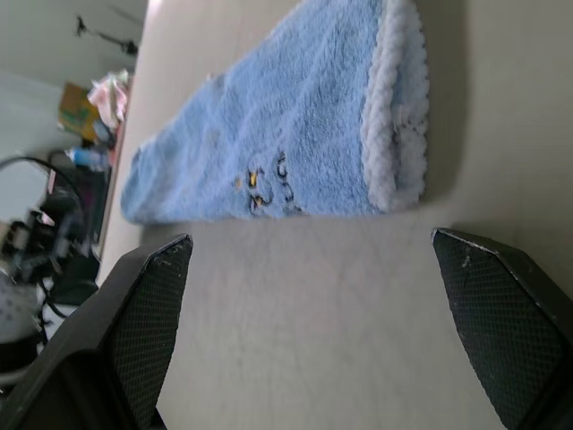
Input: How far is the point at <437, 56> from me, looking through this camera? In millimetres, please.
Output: around 110 millimetres
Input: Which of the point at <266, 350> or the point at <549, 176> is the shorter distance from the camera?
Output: the point at <549, 176>
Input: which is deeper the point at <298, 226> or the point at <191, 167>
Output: the point at <191, 167>
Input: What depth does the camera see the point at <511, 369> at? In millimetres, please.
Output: around 67 millimetres
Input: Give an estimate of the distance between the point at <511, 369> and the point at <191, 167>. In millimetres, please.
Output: around 231 millimetres
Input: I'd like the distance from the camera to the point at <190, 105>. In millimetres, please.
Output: around 268 millimetres
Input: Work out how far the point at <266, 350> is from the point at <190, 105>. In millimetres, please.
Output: around 188 millimetres
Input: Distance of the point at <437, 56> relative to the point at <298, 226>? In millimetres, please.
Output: around 86 millimetres
